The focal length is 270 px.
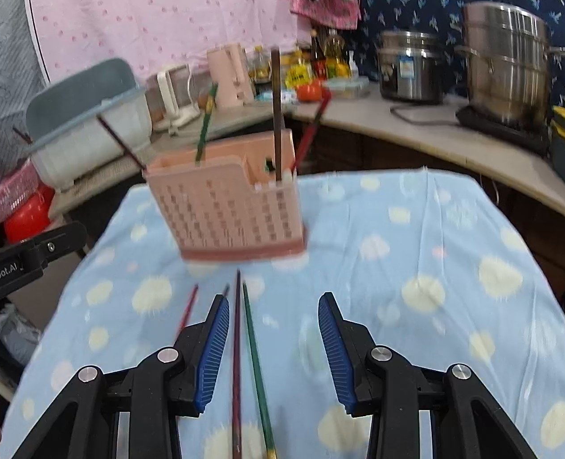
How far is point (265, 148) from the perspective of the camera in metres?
0.336

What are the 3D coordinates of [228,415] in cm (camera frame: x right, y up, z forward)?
(-4.8, -16.8, 20.6)

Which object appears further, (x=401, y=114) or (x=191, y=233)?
(x=401, y=114)

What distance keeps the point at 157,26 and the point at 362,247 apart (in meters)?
1.041

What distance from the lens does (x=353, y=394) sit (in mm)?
65

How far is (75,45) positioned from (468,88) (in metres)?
1.273

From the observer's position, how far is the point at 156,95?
843mm

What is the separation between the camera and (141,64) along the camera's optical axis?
0.779 meters

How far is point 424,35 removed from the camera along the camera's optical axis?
65.0 centimetres

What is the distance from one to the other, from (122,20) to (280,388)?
1.135m

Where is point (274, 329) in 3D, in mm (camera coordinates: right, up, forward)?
(-8, -105, 276)

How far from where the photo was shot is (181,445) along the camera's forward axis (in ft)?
0.592

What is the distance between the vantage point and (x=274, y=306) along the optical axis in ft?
0.987

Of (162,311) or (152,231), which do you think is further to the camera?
(152,231)

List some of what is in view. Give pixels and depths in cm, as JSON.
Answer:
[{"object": "pink slotted utensil holder", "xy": [232, 211], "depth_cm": 32.5}, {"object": "blue spotted cloth", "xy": [427, 256], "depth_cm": 31.0}]

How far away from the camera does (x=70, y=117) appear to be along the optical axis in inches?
27.07

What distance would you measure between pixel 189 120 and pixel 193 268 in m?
0.690

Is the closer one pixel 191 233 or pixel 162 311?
pixel 162 311
